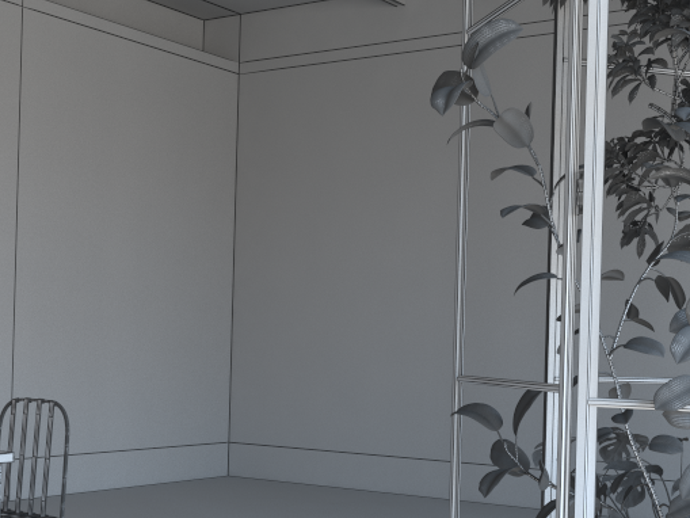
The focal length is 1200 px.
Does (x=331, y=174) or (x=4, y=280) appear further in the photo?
(x=331, y=174)

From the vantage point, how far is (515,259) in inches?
379

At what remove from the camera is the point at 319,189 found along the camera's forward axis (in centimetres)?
1083

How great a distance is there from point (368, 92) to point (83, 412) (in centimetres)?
365

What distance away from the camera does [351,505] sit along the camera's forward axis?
9325mm

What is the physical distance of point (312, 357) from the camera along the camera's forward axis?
10741 mm

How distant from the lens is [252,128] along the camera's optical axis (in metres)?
11.3

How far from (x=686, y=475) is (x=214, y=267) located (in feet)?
27.7

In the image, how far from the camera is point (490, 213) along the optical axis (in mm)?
9805

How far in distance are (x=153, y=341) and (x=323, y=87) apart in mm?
2708

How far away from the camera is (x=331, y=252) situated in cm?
1070

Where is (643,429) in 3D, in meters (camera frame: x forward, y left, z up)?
(8.90, -2.24, -1.28)

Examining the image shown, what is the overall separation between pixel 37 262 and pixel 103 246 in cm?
71

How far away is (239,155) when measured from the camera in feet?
37.4

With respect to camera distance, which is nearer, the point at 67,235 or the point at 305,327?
the point at 67,235

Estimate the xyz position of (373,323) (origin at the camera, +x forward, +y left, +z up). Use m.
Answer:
(10.39, -0.25, -0.56)

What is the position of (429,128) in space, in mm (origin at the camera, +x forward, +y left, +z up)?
(10214, -711, 1097)

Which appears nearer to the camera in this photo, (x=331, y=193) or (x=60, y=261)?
(x=60, y=261)

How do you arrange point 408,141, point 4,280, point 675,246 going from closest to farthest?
point 675,246 < point 4,280 < point 408,141

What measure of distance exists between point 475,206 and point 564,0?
19.0 feet

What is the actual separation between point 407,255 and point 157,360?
236cm

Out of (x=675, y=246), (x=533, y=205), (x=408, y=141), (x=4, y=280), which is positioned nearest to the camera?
(x=533, y=205)

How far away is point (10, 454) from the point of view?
15.8 feet
